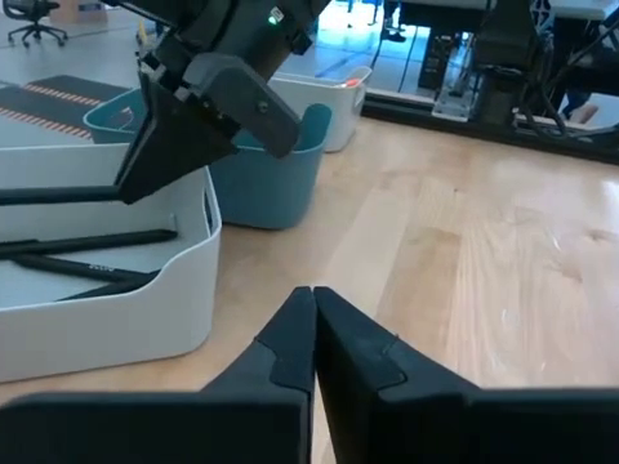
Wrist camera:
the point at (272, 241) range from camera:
34 cm
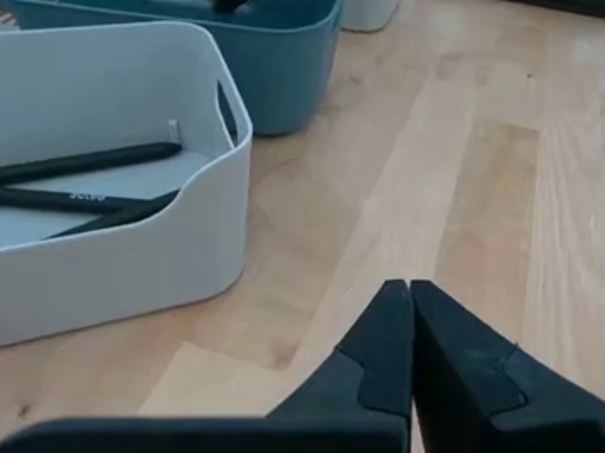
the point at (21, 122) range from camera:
31 cm
